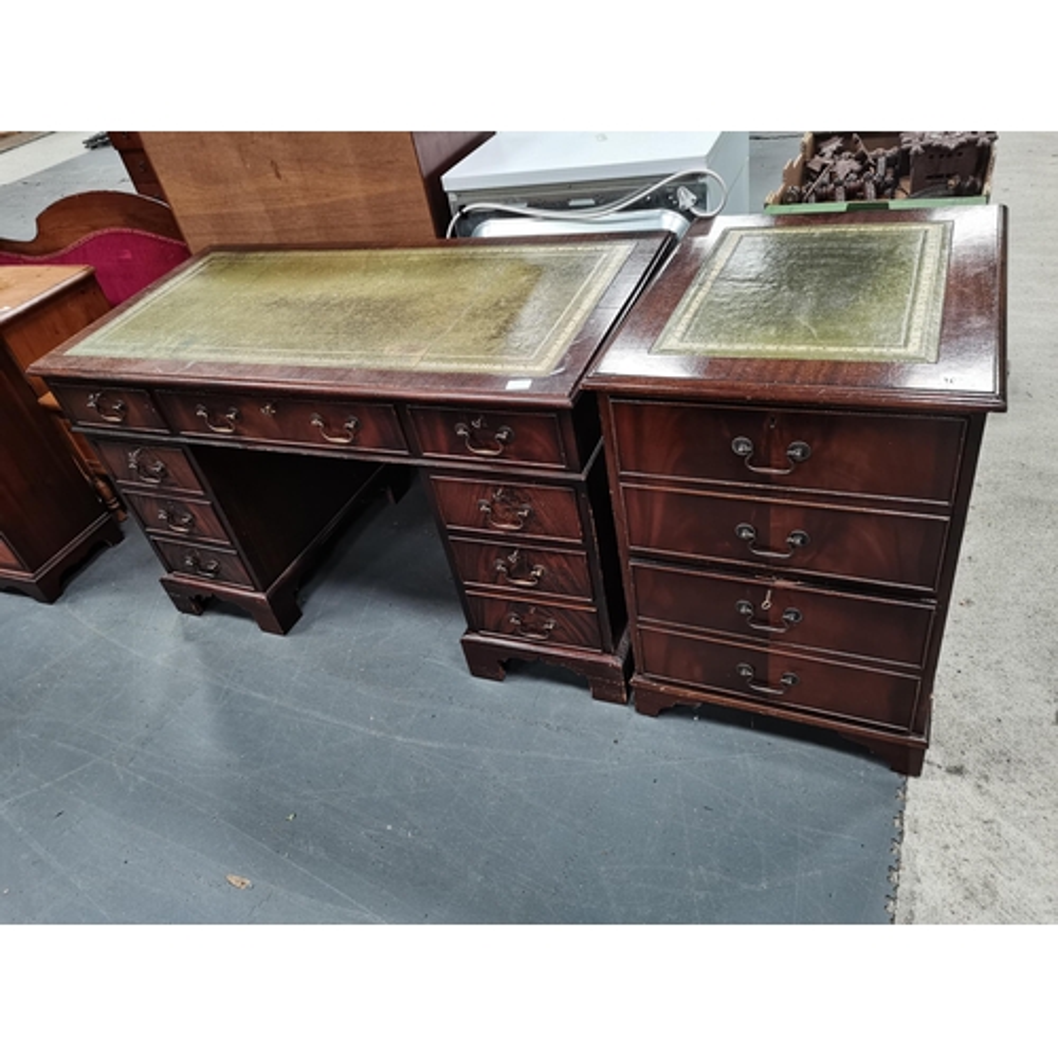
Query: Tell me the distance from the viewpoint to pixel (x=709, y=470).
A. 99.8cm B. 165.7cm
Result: B
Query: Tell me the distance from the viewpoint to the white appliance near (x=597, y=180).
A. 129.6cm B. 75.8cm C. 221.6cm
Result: C
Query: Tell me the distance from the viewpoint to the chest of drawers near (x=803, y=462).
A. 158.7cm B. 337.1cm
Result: A
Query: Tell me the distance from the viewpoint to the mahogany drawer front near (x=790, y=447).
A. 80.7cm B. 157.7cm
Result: B
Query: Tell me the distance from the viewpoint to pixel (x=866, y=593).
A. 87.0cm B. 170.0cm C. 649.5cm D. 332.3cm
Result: B
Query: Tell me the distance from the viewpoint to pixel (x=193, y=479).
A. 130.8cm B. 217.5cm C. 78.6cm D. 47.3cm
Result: B
